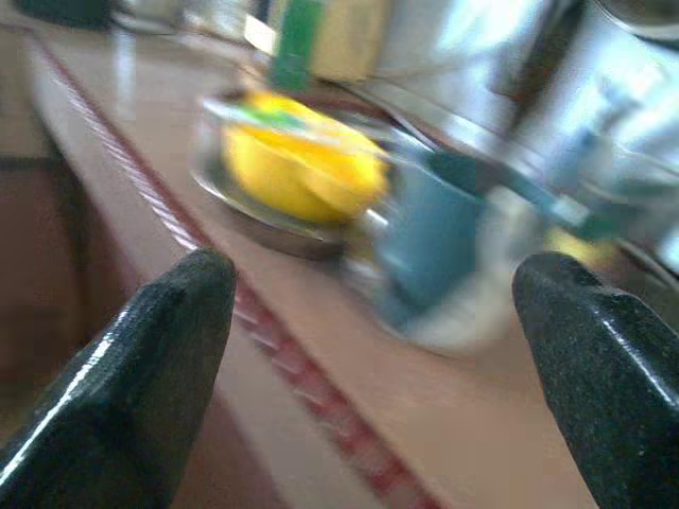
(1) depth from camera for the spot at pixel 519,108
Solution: 67.3 cm
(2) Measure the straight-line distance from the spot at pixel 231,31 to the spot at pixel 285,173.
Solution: 80.7 cm
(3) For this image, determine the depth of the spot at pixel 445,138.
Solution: 73.4 cm
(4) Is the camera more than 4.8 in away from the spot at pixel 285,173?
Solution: Yes
